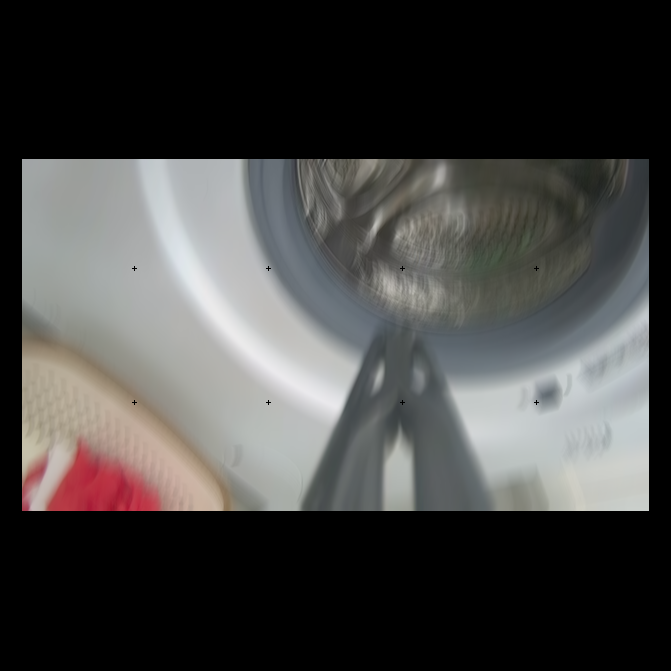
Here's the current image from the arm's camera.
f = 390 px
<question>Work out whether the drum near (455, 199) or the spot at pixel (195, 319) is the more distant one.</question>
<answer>the drum near (455, 199)</answer>
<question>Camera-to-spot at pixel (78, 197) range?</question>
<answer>about 36.1 cm</answer>
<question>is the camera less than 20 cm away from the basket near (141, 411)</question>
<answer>nope</answer>
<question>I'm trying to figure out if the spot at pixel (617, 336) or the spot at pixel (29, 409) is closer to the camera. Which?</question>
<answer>the spot at pixel (617, 336)</answer>
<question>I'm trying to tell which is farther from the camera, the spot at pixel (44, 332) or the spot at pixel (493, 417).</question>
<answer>the spot at pixel (44, 332)</answer>
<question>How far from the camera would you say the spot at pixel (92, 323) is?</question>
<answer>about 46.1 cm</answer>
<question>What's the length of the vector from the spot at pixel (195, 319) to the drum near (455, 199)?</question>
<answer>about 48.5 cm</answer>
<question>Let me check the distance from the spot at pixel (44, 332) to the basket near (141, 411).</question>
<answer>about 18.2 cm</answer>
